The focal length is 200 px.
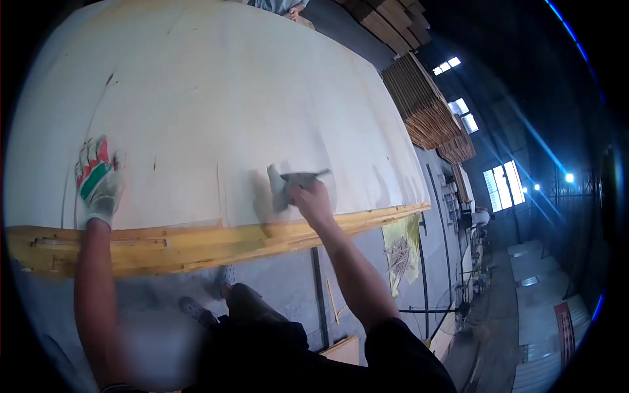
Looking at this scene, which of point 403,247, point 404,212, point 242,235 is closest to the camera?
point 242,235

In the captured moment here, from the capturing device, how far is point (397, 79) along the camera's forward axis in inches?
108.07

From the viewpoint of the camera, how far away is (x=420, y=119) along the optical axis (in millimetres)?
2933

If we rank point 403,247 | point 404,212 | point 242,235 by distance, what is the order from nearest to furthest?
point 242,235 < point 404,212 < point 403,247

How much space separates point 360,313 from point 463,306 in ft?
6.769

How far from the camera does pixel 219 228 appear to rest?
408 mm

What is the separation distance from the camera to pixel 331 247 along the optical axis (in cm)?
39.1

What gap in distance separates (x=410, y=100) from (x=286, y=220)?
3.118 meters

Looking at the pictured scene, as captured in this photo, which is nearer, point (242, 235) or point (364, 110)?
point (242, 235)

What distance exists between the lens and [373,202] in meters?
0.749

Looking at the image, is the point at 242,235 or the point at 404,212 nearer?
the point at 242,235

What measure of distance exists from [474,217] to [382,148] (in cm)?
540.5

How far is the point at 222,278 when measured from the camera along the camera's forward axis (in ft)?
3.927

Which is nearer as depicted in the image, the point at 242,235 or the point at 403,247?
the point at 242,235

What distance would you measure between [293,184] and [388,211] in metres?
0.521

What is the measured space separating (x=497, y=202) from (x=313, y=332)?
37.589ft

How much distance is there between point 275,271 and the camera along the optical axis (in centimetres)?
150.3

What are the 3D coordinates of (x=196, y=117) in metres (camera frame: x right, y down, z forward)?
(-0.294, -0.206, 0.432)

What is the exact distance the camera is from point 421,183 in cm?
109.9

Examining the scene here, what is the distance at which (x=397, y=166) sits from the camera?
3.169 feet

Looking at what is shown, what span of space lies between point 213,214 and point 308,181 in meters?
0.222

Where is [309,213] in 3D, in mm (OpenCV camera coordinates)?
(-2, 33, 396)

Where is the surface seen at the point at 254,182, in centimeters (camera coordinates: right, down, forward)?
(-14.1, -3.6, 49.1)
